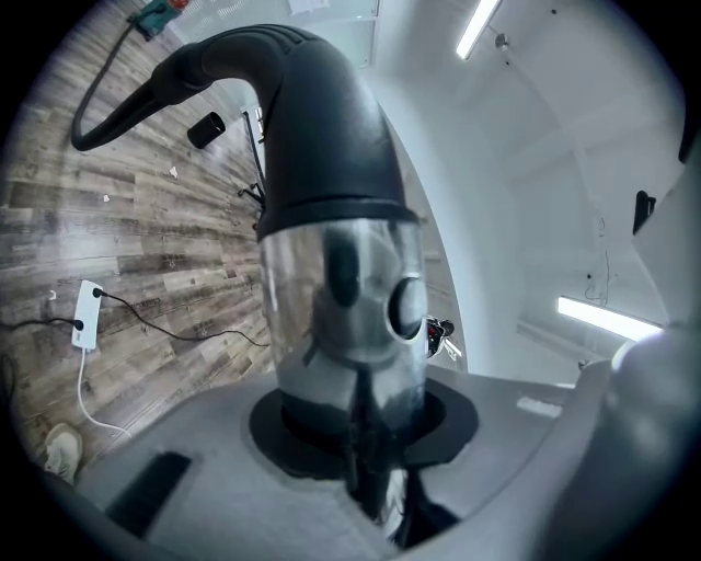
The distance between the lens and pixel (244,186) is 4.9 ft.
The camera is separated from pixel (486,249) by 7.3 ft.
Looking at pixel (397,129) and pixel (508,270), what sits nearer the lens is pixel (397,129).
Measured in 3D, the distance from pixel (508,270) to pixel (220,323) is 12.4 ft.
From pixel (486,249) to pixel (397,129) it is 7.5 ft.
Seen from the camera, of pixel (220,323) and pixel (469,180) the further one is pixel (469,180).
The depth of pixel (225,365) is 2.3 ft.
